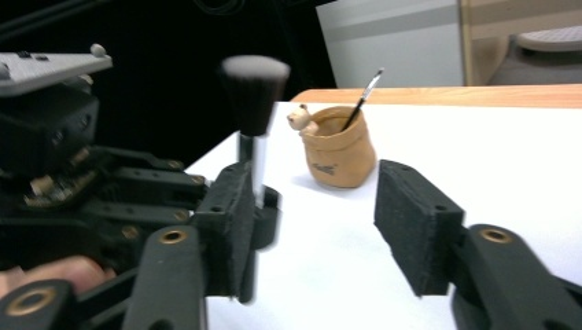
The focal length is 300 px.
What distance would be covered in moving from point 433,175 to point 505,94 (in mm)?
215

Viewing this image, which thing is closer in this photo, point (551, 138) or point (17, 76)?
point (17, 76)

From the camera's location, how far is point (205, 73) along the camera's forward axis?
1.13m

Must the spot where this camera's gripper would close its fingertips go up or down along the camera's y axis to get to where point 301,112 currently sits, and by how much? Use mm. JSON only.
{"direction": "up", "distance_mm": 65}

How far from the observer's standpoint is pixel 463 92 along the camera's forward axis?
1.532 feet

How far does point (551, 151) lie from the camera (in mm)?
291

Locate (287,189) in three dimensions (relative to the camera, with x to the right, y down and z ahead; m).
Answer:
(-0.004, 0.033, 0.402)

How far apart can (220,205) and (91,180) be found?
10.8 centimetres

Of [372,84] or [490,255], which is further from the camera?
[372,84]

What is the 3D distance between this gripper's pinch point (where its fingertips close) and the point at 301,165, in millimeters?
323

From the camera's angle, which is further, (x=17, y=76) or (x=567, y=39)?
(x=567, y=39)

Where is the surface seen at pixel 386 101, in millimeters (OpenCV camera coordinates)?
(173, -114, 538)

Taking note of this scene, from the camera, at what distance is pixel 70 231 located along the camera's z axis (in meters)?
0.12

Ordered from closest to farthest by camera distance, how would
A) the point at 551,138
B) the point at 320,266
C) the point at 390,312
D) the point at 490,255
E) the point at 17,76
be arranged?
1. the point at 490,255
2. the point at 17,76
3. the point at 390,312
4. the point at 320,266
5. the point at 551,138

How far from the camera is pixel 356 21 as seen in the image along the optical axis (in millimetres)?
1439

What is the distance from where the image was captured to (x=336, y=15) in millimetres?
1467

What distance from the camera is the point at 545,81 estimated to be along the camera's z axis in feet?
4.52

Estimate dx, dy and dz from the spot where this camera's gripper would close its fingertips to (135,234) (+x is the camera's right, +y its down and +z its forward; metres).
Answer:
(-0.076, 0.023, 0.015)

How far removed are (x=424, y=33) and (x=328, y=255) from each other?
4.484ft

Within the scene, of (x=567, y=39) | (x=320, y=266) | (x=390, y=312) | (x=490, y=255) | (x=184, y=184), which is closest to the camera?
(x=490, y=255)

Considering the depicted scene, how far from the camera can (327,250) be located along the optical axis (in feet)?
0.97

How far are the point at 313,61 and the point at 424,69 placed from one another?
0.54 meters

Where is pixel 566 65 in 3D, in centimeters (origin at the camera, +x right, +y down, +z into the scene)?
(132.0, -47.4, 142.1)

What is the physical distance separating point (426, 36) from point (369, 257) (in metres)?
1.37

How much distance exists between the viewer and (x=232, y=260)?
76 millimetres

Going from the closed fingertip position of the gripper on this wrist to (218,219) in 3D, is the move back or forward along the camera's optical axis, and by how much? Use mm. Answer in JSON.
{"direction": "back", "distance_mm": 40}

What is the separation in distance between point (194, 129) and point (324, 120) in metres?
0.86
